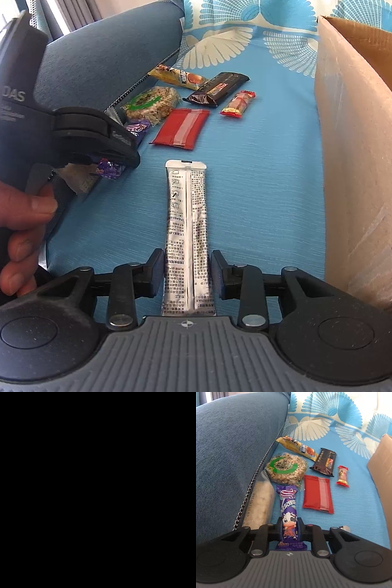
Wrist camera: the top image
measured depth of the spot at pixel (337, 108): 156mm
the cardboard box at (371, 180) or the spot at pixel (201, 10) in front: the cardboard box at (371, 180)
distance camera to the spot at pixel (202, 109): 295mm
